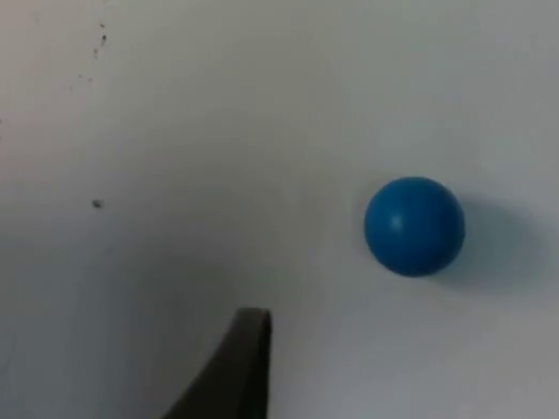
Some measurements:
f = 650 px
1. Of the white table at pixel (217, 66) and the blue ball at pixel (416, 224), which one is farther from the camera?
white table
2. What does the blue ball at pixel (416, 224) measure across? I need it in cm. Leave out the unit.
4.0
